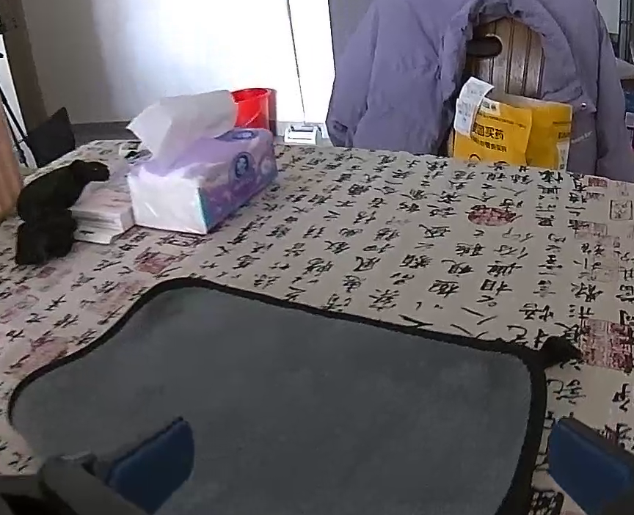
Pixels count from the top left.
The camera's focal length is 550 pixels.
the towel at pixel (299, 410) or the table at pixel (445, 249) farther away: the table
the spot at (94, 72) vs the spot at (516, 361) farther: the spot at (94, 72)
depth reading for the spot at (612, 379): 294 mm
the spot at (190, 53) depth: 3226 mm
the spot at (553, 226) observed depth: 461 mm
3D dist the table at pixel (445, 249) to the spot at (190, 53): 3194 mm
depth reading for the spot at (68, 131): 2182 mm
